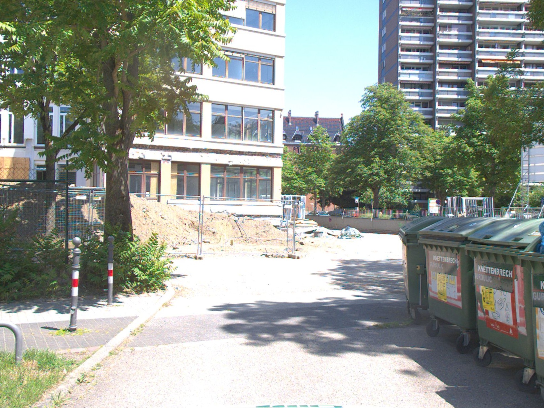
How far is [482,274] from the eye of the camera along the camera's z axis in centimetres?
560

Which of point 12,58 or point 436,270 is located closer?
point 436,270

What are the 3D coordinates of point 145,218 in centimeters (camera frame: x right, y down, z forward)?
(-537, 58, 2330)

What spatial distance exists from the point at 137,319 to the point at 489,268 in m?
4.29

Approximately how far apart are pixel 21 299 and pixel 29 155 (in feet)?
117

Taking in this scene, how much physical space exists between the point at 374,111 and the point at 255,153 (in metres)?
13.7

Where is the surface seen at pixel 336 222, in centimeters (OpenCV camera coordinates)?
(596, 162, 5048)

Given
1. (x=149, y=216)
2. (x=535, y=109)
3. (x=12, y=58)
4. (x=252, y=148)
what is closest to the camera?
(x=12, y=58)

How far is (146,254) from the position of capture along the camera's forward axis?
32.6 feet

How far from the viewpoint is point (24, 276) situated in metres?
9.35

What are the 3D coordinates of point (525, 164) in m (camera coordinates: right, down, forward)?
(15.28, -2.28, 33.10)

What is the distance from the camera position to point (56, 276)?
967cm

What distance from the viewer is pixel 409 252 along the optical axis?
25.8 feet

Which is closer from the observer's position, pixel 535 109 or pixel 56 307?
pixel 56 307

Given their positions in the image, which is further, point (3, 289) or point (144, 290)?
point (144, 290)

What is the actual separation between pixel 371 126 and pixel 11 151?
32.9 m

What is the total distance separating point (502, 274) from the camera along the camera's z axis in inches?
204

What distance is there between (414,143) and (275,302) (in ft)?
145

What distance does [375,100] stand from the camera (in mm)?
52023

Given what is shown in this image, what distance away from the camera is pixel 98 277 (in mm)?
9450

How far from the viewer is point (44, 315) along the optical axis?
7.16 meters

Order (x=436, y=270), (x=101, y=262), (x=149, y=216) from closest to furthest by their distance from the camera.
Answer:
1. (x=436, y=270)
2. (x=101, y=262)
3. (x=149, y=216)

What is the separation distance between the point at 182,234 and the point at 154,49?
1801cm
